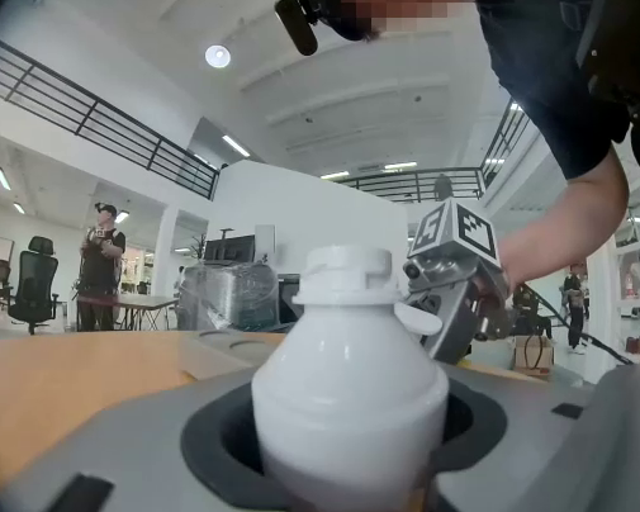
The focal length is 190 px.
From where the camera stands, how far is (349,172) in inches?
370.08

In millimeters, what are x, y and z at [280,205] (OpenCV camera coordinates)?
(-872, -1101, 4152)

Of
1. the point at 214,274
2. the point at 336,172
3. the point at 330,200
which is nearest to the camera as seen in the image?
the point at 214,274

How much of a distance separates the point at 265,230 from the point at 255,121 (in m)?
5.984

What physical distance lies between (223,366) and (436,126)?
8.768 m

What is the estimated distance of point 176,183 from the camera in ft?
14.992

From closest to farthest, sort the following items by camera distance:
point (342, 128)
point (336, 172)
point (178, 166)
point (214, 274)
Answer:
point (214, 274) → point (178, 166) → point (342, 128) → point (336, 172)

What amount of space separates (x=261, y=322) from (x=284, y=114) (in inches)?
312.37

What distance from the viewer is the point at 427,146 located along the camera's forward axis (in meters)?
6.742

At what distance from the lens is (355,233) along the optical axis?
10.871 ft

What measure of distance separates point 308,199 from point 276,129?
565.3 cm

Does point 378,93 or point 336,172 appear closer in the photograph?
point 378,93

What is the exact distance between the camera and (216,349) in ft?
1.041

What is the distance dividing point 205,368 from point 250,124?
27.824ft

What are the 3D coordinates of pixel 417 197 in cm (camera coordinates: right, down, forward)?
(279.4, -175.0, 498.7)

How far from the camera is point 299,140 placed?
7.749m

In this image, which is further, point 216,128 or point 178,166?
point 216,128

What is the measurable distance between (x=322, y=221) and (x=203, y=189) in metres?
4.238

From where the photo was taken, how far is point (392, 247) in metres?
3.006

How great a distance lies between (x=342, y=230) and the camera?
342.9 cm

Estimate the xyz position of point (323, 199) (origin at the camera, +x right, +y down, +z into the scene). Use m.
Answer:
(0.064, -1.121, 3.721)

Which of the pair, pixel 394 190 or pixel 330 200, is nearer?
pixel 330 200

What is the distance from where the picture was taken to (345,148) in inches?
311.72
